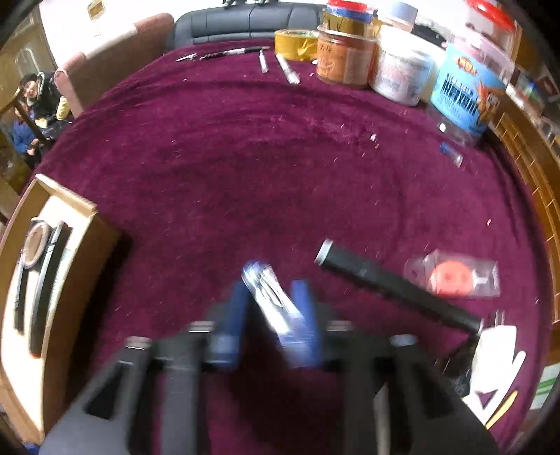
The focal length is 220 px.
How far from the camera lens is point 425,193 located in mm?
153

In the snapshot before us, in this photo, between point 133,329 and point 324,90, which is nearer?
point 133,329

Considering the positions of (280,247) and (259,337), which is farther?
(280,247)

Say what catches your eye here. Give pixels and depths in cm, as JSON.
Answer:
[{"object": "black pen", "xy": [392, 284], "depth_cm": 10.8}]

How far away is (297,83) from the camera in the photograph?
0.236 metres

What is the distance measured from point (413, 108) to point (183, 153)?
12.00 inches

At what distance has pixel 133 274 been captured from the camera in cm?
12.9

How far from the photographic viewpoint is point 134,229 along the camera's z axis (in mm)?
145

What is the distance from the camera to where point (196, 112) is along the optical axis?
21.4 cm

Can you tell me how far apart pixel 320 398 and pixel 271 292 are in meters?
0.071

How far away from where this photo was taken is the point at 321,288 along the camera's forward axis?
0.401 feet

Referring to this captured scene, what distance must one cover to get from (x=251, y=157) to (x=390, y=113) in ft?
0.614

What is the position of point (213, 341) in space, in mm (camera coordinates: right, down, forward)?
(-21, 42, 72)

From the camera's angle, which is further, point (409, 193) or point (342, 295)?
point (409, 193)

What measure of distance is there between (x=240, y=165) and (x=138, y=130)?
0.160 m

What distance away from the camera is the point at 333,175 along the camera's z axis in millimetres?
162

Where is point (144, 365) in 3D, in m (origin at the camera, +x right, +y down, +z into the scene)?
(-0.043, 0.046, 0.053)

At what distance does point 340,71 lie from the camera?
8.62 inches
